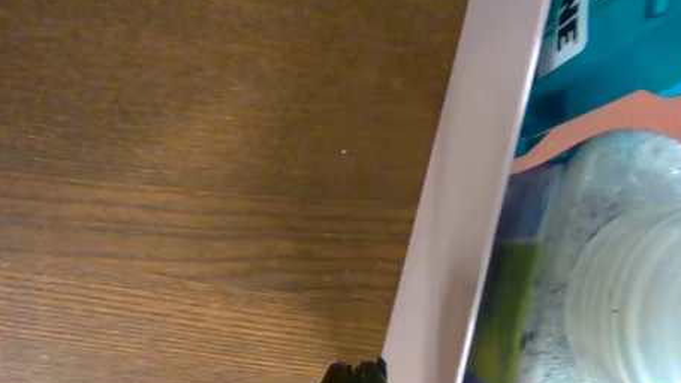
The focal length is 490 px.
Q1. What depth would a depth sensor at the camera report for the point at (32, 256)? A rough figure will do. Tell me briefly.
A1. Approximately 19 cm.

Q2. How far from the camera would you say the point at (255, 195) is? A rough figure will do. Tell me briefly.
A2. The camera is 20 cm from the point at (255, 195).

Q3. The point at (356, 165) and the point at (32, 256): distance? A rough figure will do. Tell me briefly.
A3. About 13 cm, straight-line.

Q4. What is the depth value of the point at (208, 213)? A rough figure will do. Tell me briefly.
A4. Estimated at 20 cm.

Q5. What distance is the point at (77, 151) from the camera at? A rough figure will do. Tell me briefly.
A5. 20 cm.

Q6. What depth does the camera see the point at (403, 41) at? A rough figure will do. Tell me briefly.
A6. I'd say 21 cm.

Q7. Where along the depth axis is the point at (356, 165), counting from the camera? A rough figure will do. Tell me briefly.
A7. That's 20 cm.

